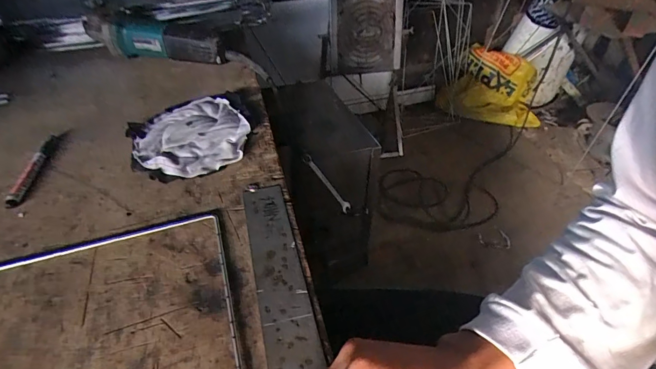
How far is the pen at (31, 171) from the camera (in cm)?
45.8
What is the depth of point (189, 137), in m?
0.492
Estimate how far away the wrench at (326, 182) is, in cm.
66.1
